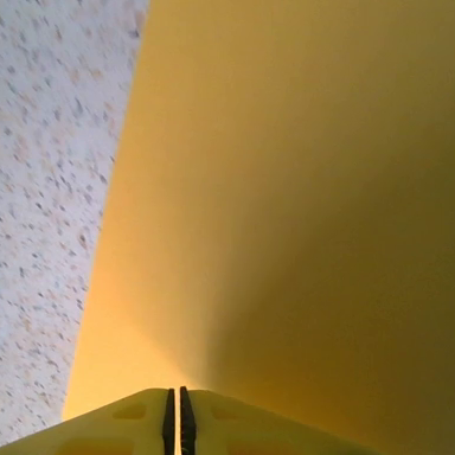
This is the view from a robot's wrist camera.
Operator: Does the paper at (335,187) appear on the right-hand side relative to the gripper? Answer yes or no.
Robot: Yes.
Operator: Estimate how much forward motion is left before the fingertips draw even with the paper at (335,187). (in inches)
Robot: 0.4
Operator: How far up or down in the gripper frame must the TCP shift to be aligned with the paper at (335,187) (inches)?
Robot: 1.7 up
